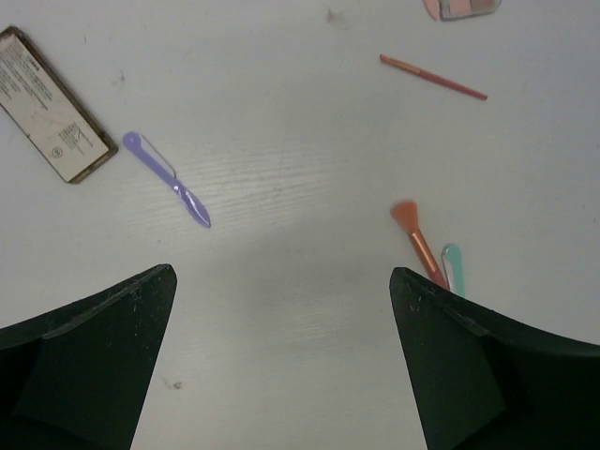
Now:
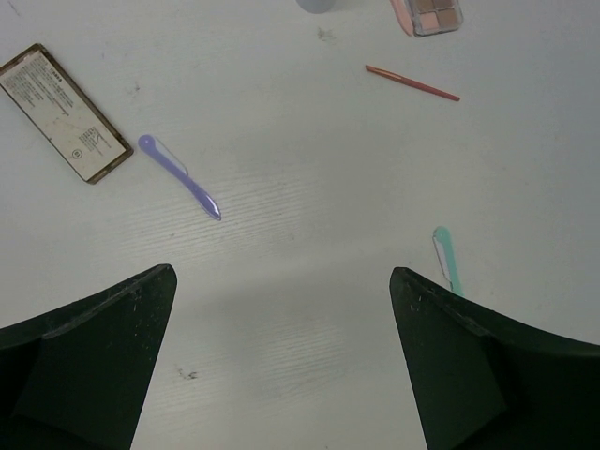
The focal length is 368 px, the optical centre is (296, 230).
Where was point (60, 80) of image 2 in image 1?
[38, 69]
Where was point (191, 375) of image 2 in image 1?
[176, 385]
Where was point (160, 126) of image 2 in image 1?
[147, 122]
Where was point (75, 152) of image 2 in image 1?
[55, 150]
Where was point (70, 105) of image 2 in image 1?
[49, 98]
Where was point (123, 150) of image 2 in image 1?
[106, 149]
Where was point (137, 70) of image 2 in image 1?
[122, 58]
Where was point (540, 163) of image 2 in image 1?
[574, 175]
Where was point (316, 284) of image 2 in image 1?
[310, 300]
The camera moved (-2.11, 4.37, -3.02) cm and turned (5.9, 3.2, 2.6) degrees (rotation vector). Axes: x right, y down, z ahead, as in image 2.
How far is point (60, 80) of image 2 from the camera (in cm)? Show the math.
Match in image 1: (38, 69)
Lens distortion: small
Without the rotation = (38, 69) rotated by (-5.9, -3.2, -2.6) degrees = (10, 119)
Disparity in x = 10 - 60 = -50 px
Pixels from centre = 10 - 296 = -286 px
Depth = (focal length · move right - pixels from centre · move ahead) / disparity = (368 · (-2.11) - (-286) · (-3.02)) / (-50) = (-776.48 - 863.72) / (-50) = -1640.2 / (-50) = 32.8 cm
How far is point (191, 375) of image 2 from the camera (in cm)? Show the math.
Match in image 1: (176, 385)
Lens distortion: small
Without the rotation = (176, 385) rotated by (-5.9, -3.2, -2.6) degrees = (154, 442)
Disparity in y = 442 - 375 = 67 px
Pixels from centre = 442 - 230 = 212 px
Depth = (focal length · move down - pixels from centre · move ahead) / disparity = (368 · 4.37 - 212 · (-3.02)) / 67 = (1608.16 - (-640.24)) / 67 = 2248.4 / 67 = 33.6 cm
